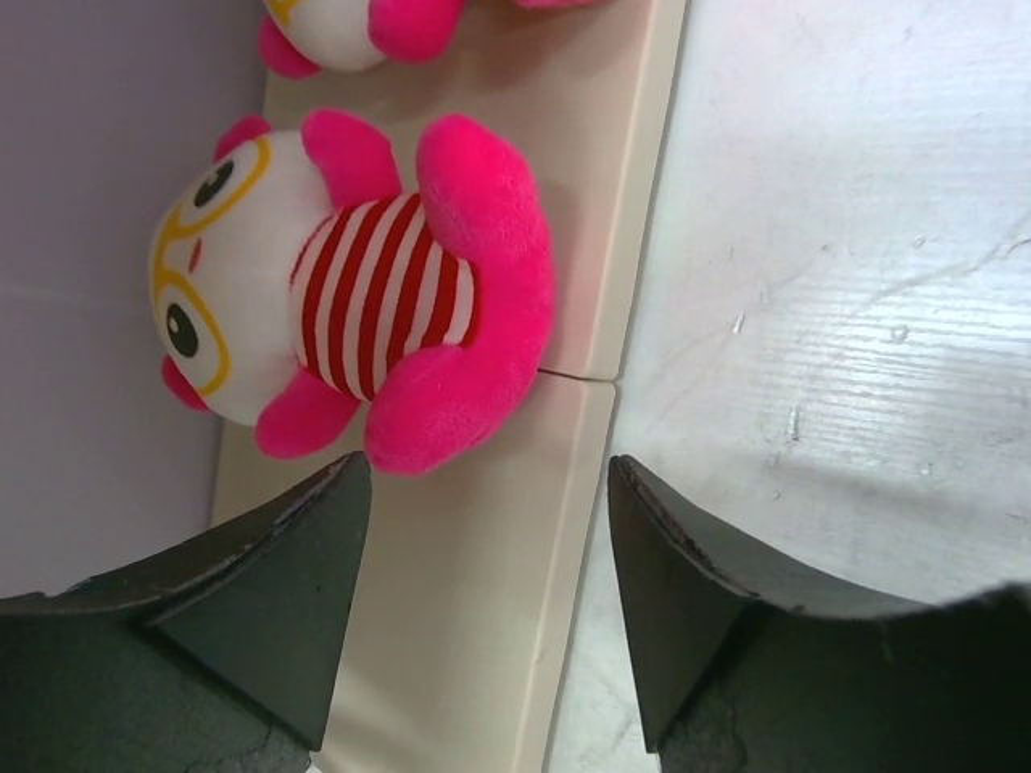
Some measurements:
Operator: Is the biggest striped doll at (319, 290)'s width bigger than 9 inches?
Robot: no
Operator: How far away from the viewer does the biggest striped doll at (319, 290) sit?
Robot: approximately 8.4 inches
